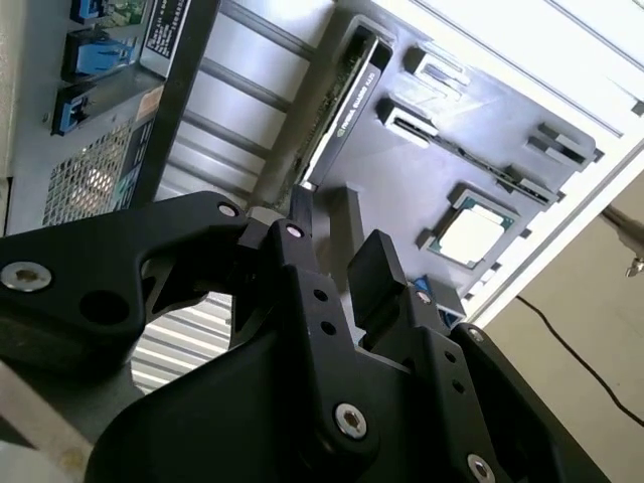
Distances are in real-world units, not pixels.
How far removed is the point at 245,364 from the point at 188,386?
0.01 metres

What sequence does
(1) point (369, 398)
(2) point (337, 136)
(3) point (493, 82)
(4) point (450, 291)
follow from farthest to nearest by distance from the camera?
1. (4) point (450, 291)
2. (3) point (493, 82)
3. (2) point (337, 136)
4. (1) point (369, 398)

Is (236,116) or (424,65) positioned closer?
(424,65)

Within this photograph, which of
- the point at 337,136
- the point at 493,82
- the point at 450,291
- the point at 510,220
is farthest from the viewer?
the point at 450,291

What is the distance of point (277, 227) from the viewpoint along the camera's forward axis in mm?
110

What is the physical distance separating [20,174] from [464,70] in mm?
248

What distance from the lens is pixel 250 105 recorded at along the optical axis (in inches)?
11.22

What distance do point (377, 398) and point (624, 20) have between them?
31.3 cm

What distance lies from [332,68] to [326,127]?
7.5 cm

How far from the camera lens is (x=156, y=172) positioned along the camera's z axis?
0.29m

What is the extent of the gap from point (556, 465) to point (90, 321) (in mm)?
89

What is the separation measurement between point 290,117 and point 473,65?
13.1cm

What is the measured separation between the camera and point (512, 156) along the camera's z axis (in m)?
0.30

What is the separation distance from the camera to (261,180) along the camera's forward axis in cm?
31.3

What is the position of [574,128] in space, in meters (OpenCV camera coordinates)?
(0.186, -0.083, 0.290)

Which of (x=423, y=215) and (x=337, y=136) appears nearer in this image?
(x=337, y=136)

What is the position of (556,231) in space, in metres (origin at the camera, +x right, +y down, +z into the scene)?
(0.204, -0.008, 0.342)

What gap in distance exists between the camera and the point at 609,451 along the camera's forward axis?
6.399ft

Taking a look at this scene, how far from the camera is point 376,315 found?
12.5 centimetres

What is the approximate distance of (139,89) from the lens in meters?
0.22

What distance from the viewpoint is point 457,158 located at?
0.30 metres

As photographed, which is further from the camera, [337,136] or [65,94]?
[337,136]

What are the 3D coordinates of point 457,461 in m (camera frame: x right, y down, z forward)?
(0.022, 0.036, 0.064)
